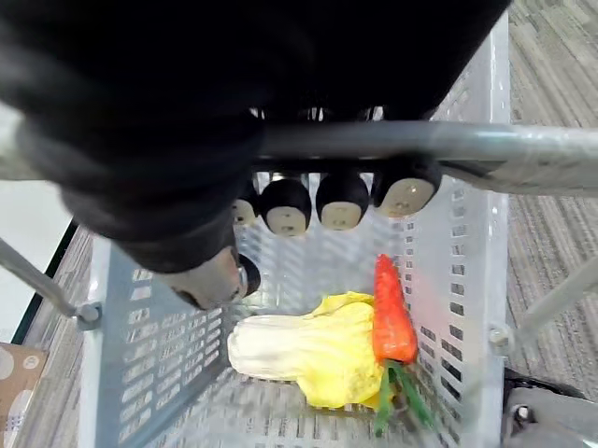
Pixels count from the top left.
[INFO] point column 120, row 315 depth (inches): 7.6
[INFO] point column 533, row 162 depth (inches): 2.6
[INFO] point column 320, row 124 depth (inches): 2.9
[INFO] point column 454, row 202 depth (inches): 8.0
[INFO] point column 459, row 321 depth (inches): 7.5
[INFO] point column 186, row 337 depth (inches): 10.9
